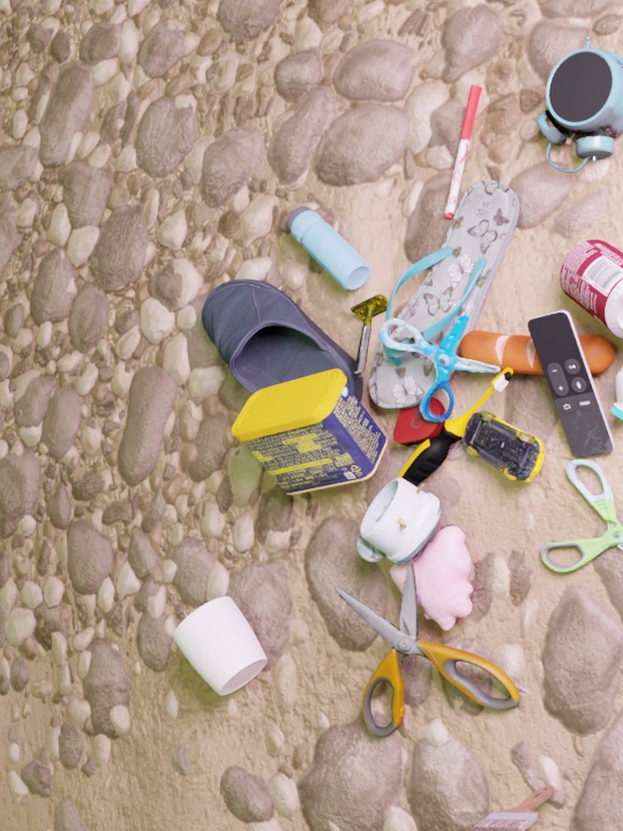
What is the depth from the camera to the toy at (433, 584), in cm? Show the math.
Opposite edges: (398, 587), (464, 533)
True size across the line of sight ≈ 8.8 cm
Size in pixels = √((464 - 398)² + (587 - 533)²) = 85 px
Focal length ≈ 1060 px
Distance from the camera = focal length × true size / size in pixels = 1060 × 8.8 / 85 = 109.7 cm
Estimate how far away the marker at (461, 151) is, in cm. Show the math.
Opposite edges: (477, 84), (448, 219)
True size across the line of sight ≈ 14.7 cm
Size in pixels = √((477 - 448)² + (219 - 84)²) = 138 px
Distance from the camera = focal length × true size / size in pixels = 1060 × 14.7 / 138 = 112.9 cm
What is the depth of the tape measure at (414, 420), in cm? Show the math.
Opposite edges: (394, 425), (443, 407)
True size across the line of sight ≈ 5.6 cm
Size in pixels = √((443 - 394)² + (425 - 407)²) = 52 px
Distance from the camera = focal length × true size / size in pixels = 1060 × 5.6 / 52 = 114.2 cm
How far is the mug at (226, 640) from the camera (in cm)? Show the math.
Opposite edges: (196, 609), (246, 685)
True size across the line of sight ≈ 10.8 cm
Size in pixels = √((246 - 196)² + (685 - 609)²) = 91 px
Distance from the camera = focal length × true size / size in pixels = 1060 × 10.8 / 91 = 125.8 cm
